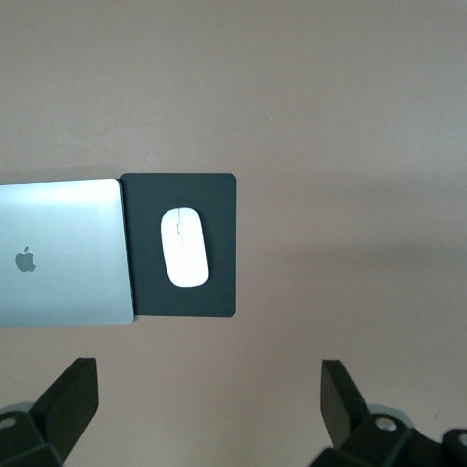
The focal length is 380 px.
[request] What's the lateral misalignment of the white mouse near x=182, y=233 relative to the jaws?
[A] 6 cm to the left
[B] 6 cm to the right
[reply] A
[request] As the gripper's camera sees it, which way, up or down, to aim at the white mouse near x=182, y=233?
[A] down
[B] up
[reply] B
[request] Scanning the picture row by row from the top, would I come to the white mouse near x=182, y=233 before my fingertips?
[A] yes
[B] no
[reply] A
